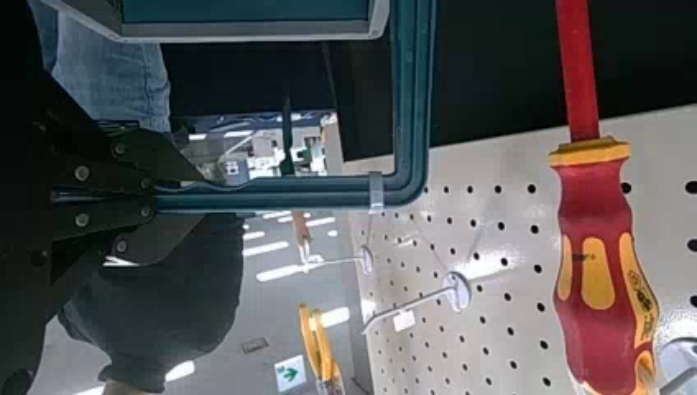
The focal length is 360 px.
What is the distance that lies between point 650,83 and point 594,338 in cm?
15.2

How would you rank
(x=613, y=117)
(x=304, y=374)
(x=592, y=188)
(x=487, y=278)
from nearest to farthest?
(x=592, y=188), (x=613, y=117), (x=487, y=278), (x=304, y=374)

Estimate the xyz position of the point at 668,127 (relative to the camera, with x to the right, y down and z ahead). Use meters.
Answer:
(0.159, -0.037, 0.177)

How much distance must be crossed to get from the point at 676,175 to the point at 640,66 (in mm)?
66

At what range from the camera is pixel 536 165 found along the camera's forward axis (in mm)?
243

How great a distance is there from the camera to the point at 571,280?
136mm

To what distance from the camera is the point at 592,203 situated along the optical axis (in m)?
0.128

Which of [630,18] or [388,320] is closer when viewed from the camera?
[630,18]

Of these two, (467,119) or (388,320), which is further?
(388,320)

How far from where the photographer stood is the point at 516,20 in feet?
0.848

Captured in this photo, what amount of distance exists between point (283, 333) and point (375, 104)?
309.5cm

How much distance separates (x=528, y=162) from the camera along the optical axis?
24.8 cm

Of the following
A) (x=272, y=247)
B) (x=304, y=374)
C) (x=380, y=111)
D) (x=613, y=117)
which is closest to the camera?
(x=613, y=117)

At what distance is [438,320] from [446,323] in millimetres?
13

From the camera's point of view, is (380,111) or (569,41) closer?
(569,41)

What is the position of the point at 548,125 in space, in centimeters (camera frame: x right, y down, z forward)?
(14.1, -5.4, 25.3)

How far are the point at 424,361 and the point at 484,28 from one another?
1.119 feet

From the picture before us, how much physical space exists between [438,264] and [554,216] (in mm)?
137

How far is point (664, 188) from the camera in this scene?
0.182m

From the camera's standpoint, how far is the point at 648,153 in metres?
0.186

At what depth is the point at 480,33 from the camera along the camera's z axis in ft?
0.945

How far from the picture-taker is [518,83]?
0.266 metres

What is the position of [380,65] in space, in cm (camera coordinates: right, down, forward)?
(3.5, -16.2, 42.1)
